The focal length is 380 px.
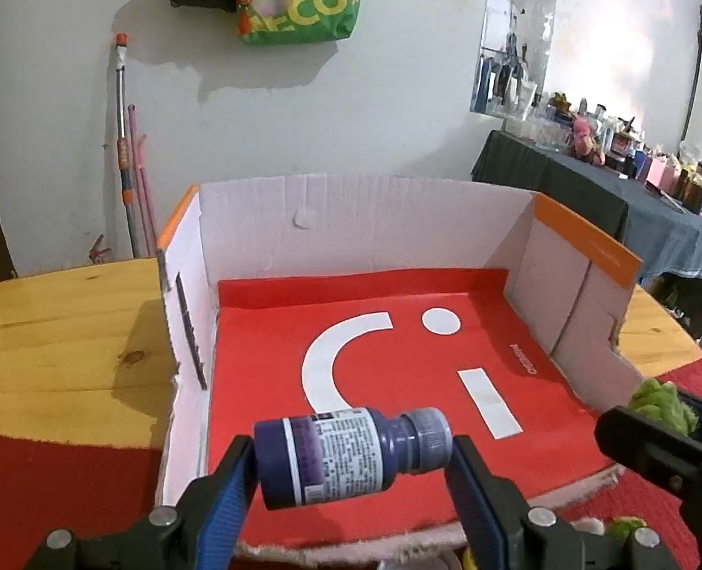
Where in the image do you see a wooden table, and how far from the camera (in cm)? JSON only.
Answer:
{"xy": [38, 324], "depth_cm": 28.6}

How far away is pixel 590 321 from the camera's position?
245 millimetres

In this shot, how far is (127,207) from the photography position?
1.025 metres

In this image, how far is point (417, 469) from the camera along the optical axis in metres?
0.100

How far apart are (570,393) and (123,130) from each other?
1.229 m

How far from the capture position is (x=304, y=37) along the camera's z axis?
2.927ft

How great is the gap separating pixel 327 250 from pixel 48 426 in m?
0.252

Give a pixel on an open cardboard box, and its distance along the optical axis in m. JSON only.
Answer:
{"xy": [351, 205], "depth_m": 0.290}

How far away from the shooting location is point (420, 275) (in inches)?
12.85

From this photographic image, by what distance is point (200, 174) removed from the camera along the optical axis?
1160 mm

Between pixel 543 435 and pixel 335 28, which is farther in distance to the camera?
pixel 335 28

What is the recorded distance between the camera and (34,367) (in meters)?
0.238

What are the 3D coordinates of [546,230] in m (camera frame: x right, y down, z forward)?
(0.164, -0.051, 0.293)

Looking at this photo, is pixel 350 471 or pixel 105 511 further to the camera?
pixel 105 511

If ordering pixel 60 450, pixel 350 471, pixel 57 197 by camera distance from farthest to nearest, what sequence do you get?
pixel 57 197 → pixel 60 450 → pixel 350 471

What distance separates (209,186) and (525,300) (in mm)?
281

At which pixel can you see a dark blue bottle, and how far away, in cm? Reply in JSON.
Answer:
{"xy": [344, 457], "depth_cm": 9.3}

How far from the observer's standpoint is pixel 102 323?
0.959ft

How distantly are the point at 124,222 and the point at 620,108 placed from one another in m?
2.008

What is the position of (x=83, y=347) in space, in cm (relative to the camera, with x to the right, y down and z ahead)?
(-22.7, 4.4, 26.5)
